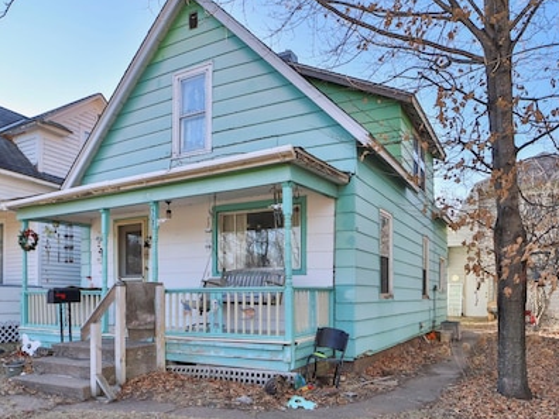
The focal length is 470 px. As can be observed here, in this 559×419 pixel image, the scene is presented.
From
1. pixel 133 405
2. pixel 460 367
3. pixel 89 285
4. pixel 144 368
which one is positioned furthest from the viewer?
pixel 89 285

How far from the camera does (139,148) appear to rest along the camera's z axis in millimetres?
10322

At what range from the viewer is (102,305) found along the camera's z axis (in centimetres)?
656

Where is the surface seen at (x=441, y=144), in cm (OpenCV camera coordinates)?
(229, -91, 657)

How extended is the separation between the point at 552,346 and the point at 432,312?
10.5ft

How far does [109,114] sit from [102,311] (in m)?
5.55

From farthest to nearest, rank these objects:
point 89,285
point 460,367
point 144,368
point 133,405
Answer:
point 89,285 > point 460,367 > point 144,368 > point 133,405

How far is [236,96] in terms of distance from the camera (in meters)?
9.03

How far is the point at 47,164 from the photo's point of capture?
1421 centimetres

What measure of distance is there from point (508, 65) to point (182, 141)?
6.21 m

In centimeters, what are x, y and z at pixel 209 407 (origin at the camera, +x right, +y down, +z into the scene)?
(-86, 244, 571)

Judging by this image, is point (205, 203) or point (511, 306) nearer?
point (511, 306)

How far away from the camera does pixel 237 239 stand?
8796 millimetres

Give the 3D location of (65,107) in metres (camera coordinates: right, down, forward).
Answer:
(-6.47, -3.06, 14.80)

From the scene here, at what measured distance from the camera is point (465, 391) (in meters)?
6.43

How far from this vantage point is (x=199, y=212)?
30.2 feet

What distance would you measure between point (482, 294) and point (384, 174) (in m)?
13.7

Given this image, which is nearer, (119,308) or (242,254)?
(119,308)

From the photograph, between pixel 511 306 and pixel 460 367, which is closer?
pixel 511 306

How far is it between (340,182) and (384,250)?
2.31 m

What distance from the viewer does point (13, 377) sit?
7.53 m

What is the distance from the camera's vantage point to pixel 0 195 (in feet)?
41.5

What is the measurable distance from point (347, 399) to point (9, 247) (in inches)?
458
